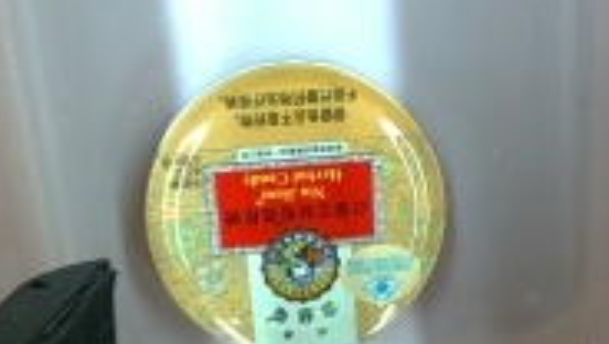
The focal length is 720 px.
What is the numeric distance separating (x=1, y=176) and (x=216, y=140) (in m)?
0.061

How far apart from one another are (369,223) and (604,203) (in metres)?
0.073

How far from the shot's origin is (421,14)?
0.607 ft

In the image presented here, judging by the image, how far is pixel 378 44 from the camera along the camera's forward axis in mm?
186

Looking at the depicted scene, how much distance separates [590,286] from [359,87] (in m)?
0.094

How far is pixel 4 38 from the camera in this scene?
0.180m

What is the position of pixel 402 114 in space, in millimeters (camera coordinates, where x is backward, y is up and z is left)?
(-166, 13, -22)

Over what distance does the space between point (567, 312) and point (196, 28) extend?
0.128 meters

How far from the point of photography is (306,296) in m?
0.169

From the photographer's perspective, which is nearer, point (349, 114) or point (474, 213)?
point (349, 114)

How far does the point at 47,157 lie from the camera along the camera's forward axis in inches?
7.27

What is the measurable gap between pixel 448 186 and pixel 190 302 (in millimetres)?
75

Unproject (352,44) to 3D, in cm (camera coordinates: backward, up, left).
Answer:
(-18.5, 3.2, -1.2)

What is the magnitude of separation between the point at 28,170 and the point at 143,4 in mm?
51

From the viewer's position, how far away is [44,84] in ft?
0.598

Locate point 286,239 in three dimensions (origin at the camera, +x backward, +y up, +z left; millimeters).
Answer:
(-168, -16, 4)

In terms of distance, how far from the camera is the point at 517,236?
19.6cm

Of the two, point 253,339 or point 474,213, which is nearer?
point 253,339

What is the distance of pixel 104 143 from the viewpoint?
7.30 inches

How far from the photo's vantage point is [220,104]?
0.163 meters
